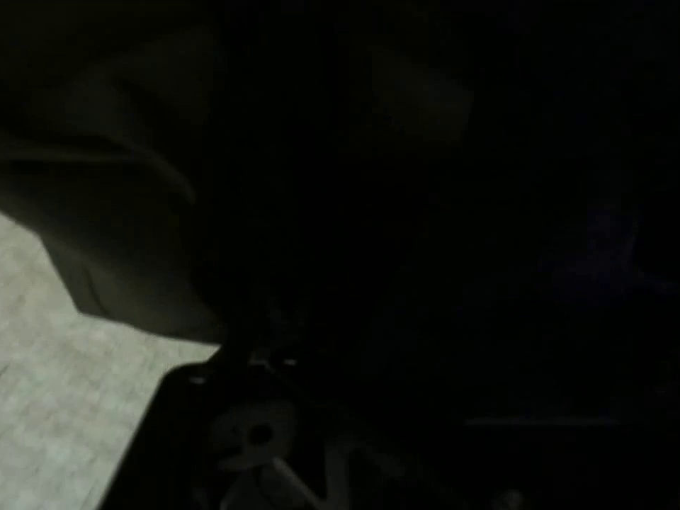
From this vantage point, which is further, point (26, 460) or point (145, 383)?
point (145, 383)

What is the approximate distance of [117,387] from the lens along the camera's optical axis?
0.699 ft

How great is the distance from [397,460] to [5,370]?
0.488 feet

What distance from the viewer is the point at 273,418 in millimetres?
115

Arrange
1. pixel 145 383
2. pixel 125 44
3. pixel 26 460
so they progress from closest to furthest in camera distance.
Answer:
pixel 125 44 < pixel 26 460 < pixel 145 383

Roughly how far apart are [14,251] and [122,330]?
0.049 metres

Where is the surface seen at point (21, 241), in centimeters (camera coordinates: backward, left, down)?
(-18.9, 10.8, -0.4)

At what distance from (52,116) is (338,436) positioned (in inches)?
4.51

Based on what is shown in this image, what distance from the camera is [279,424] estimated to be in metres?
0.115

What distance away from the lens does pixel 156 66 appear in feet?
0.468

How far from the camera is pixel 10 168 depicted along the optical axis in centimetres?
14.6

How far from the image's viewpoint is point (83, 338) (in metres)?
0.205

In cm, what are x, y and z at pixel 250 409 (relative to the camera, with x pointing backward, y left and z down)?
(-11.3, 1.9, 3.3)

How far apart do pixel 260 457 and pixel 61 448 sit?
103mm

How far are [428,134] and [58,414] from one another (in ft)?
0.514

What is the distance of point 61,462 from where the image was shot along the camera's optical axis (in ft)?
0.601

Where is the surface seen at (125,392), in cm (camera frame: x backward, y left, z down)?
(-21.5, 8.4, 5.5)

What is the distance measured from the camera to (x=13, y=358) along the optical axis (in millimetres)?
179

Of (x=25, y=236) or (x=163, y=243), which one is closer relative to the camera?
(x=163, y=243)

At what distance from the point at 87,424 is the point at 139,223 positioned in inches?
3.55

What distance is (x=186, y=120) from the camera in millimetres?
149

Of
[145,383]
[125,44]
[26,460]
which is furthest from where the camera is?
[145,383]
